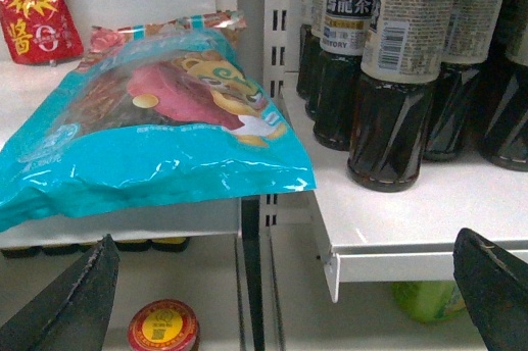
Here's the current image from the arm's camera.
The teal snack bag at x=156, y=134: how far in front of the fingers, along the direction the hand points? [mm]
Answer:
161mm
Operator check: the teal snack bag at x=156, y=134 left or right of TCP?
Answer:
left
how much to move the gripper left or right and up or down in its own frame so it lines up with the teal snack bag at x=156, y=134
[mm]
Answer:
left 64mm, down 46mm
